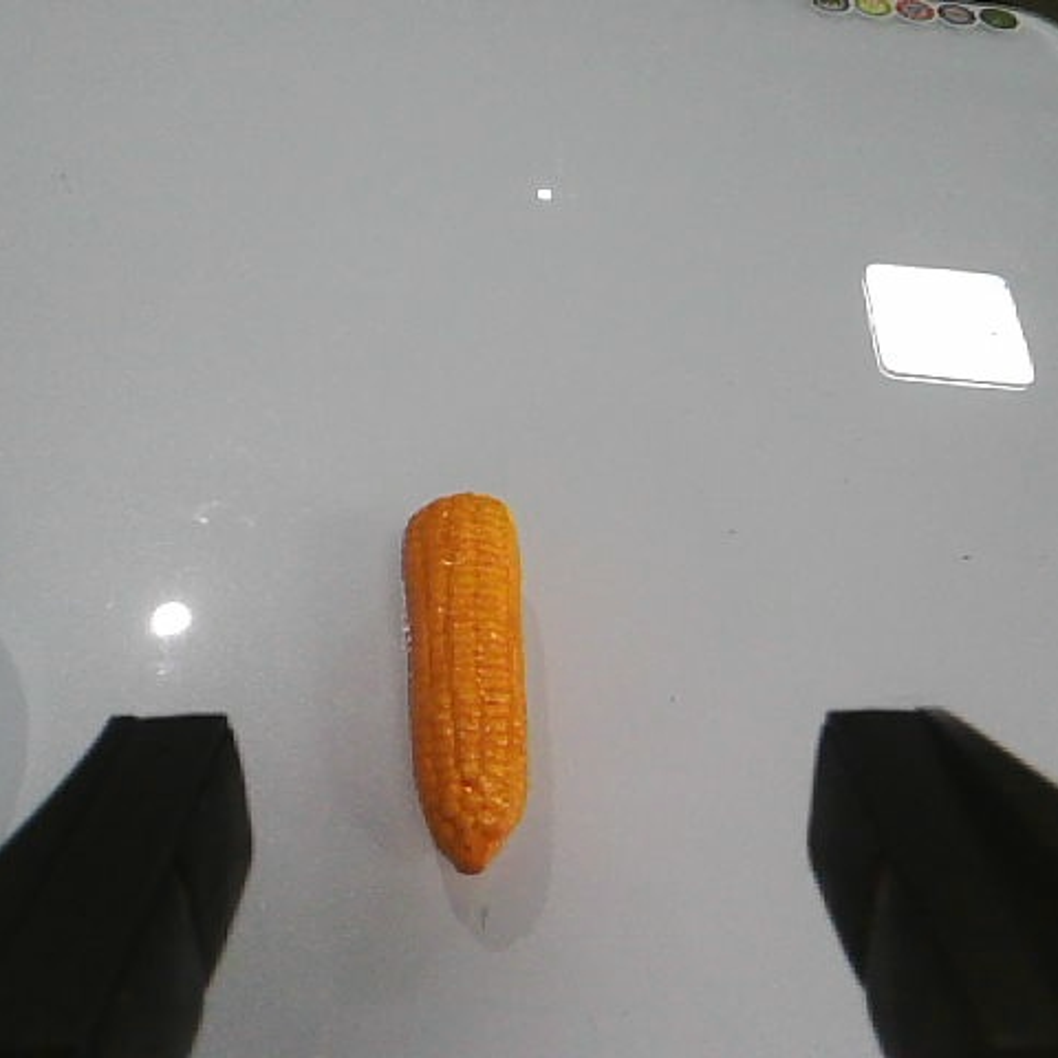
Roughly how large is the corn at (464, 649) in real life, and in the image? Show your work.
Actual span ≈ 13.1 cm
Edge pixels: (458, 497), (475, 871)
Span in pixels = sqrt((475 - 458)^2 + (871 - 497)^2) = 374 px
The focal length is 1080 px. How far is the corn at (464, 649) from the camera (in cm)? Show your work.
Distance = focal length * actual span / span in pixels = 1080 * 13.1 / 374 = 37.8 cm
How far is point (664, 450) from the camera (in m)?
0.478
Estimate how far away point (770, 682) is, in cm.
41.4
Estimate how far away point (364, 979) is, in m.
0.339
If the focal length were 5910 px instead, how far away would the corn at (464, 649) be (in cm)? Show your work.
Distance = focal length * actual span / span in pixels = 5910 * 13.1 / 374 = 207.0 cm
